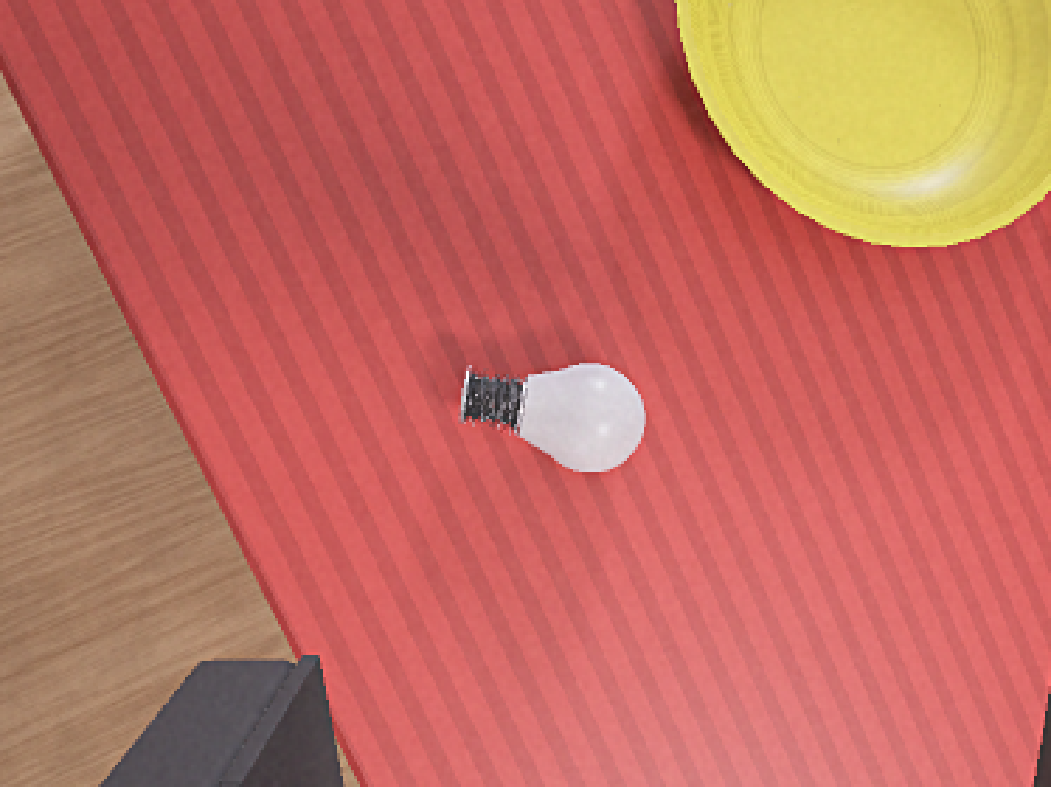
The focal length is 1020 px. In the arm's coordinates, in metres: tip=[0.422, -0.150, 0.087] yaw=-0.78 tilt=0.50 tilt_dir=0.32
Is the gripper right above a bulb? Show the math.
Bulb: pixel (563, 414)
Spot straight below the gripper: (566, 640)
Gap right in the picture ~ -0.003 m
Gap up in the picture ~ 0.052 m
Picture right, in the arm's axes = (cos(yaw), sin(yaw)) = (cos(-0.78), sin(-0.78)) = (0.711, -0.703)
Picture up, in the arm's axes = (-sin(yaw), cos(yaw)) = (0.703, 0.711)
Move = gap right * picture right + gap up * picture up = -0.003 * (0.711, -0.703) + 0.052 * (0.703, 0.711) = (0.034, 0.039) m
Target = tip + move = (0.422, -0.150) + (0.034, 0.039) = (0.456, -0.111) m
Length of the move = sqrt(0.034**2 + 0.039**2) = 0.052 m
Lined up (within 0.02 m)? 0.052 >= 0.02, so no
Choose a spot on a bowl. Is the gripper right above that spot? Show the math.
Bowl: pixel (895, 43)
Spot straight below the gripper: (566, 640)
Gap right in the picture ~ 0.086 m
Gap up in the picture ~ 0.153 m
Picture right, in the arm's axes = (cos(yaw), sin(yaw)) = (cos(-0.78), sin(-0.78)) = (0.711, -0.703)
Picture up, in the arm's axes = (-sin(yaw), cos(yaw)) = (0.703, 0.711)
Move = gap right * picture right + gap up * picture up = 0.086 * (0.711, -0.703) + 0.153 * (0.703, 0.711) = (0.169, 0.048) m
Target = tip + move = (0.422, -0.150) + (0.169, 0.048) = (0.591, -0.102) m
Length of the move = sqrt(0.169**2 + 0.048**2) = 0.176 m
Lined up (within 0.02 m)? 0.176 >= 0.02, so no
